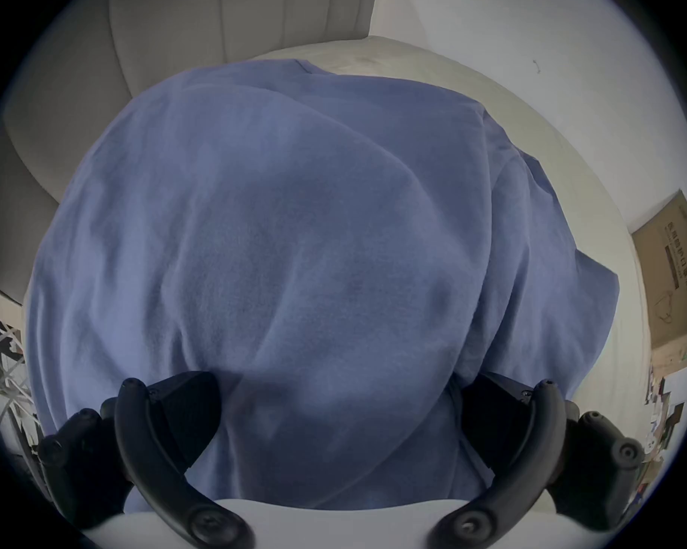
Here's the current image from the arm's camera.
The distance between the lens and point <320, 159> is 9.2 cm.
Point <204, 396> sits 6.6 cm from the camera.
Point <173, 334> lies at roughly 8.0 cm from the camera.
The z-distance from the camera to point <471, 231> is 8.7 cm.
Point <441, 254> lies at roughly 7.9 cm from the camera.
In this image, the depth of point <396, 180> is roughly 8.8 cm.
Point <441, 254> and point <396, 180> are 3.8 cm apart.
